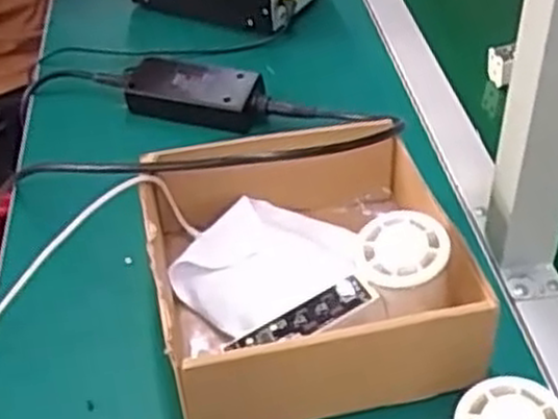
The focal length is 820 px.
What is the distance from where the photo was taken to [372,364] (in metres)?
0.45

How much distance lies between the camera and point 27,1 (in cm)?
112.8

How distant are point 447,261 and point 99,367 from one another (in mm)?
226

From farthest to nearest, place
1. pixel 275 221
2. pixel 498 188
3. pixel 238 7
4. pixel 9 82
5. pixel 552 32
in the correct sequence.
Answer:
pixel 9 82 → pixel 238 7 → pixel 275 221 → pixel 498 188 → pixel 552 32

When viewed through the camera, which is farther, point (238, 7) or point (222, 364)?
point (238, 7)

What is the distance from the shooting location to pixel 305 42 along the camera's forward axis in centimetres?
82.3

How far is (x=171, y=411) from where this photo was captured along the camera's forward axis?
0.49m

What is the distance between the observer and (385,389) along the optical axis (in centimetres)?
47.2

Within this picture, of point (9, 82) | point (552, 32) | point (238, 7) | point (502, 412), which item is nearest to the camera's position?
point (502, 412)

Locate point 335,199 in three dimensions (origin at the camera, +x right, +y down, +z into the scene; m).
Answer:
(0.043, -0.008, 0.621)

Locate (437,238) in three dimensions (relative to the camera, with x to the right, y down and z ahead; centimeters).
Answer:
(9.5, 1.7, 48.7)

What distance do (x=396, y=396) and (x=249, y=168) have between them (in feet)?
0.58

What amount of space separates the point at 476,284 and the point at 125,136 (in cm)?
39.5

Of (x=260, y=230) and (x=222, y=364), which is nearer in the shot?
(x=222, y=364)

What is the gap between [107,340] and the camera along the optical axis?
21.01 inches

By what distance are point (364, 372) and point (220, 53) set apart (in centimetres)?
45.2

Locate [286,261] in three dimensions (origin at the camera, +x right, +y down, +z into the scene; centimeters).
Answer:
(0.5, 3.5, 56.2)

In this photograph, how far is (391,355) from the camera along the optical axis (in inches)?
17.81

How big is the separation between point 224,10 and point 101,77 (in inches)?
6.47

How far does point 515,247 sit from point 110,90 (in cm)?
39.5

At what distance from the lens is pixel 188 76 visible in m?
0.71

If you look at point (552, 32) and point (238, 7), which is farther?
point (238, 7)

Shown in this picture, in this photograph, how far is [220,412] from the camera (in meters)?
0.46
